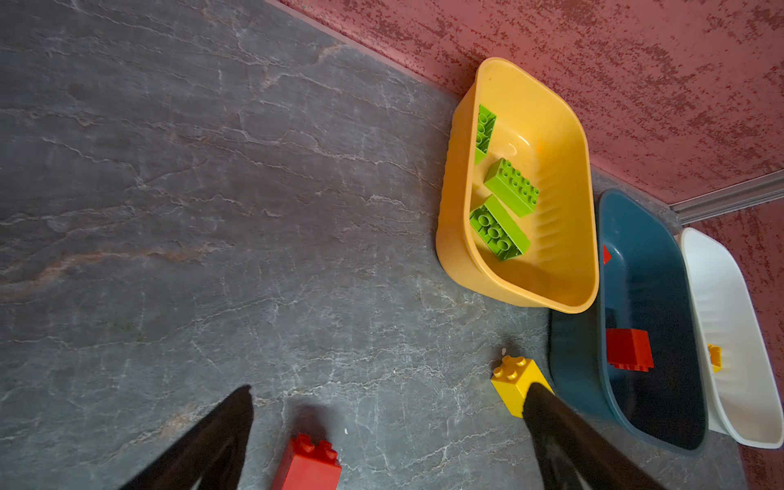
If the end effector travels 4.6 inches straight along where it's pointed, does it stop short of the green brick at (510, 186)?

yes

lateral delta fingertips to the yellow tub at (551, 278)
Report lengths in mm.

right by 188 millimeters

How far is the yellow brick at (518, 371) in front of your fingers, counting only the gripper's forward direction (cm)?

about 11.4 centimeters

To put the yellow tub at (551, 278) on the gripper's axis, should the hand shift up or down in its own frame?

down

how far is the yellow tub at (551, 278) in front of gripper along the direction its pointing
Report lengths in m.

about 0.200 meters

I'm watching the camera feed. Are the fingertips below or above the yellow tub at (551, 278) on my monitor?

below

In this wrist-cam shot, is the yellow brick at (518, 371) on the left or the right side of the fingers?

right

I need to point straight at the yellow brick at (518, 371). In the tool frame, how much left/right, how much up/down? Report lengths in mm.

right by 121 millimeters, down by 124 millimeters

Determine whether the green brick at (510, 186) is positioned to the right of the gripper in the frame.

yes

